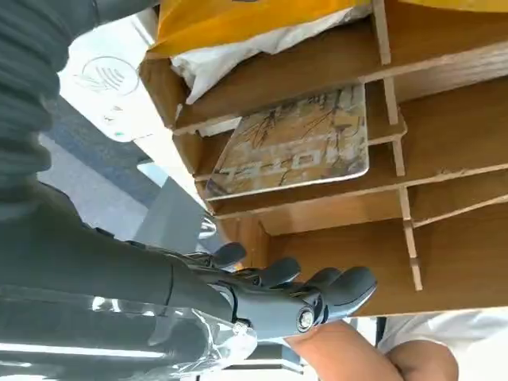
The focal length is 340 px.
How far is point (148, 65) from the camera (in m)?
0.15
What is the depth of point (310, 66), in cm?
14.7
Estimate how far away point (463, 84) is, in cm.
17.2
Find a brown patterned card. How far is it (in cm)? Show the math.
Position in the image: (297, 146)
Edge pixels: (223, 152), (366, 130)
Apparent size = √((366 - 223)² + (152 - 130)²) = 145 px
Physical size ≈ 5.2 cm
Distance = focal length × physical size / apparent size = 340 × 5.2 / 145 = 12.2 cm
